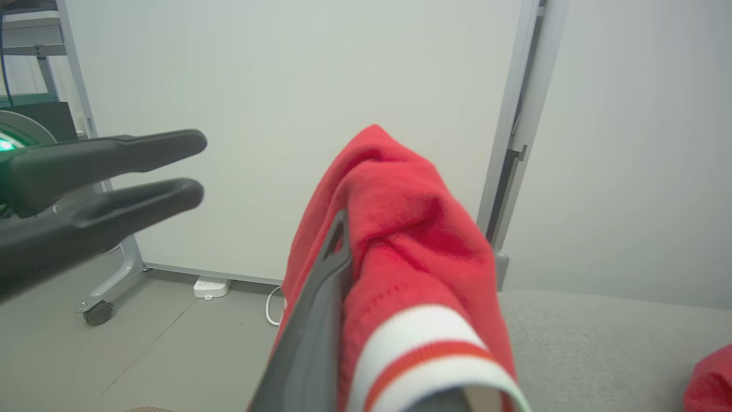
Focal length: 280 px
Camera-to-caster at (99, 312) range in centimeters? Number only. 70.6
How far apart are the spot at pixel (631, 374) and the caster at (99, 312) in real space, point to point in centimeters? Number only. 106.4
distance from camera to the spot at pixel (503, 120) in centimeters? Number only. 56.0
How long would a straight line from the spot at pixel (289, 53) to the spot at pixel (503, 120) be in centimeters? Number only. 45.5
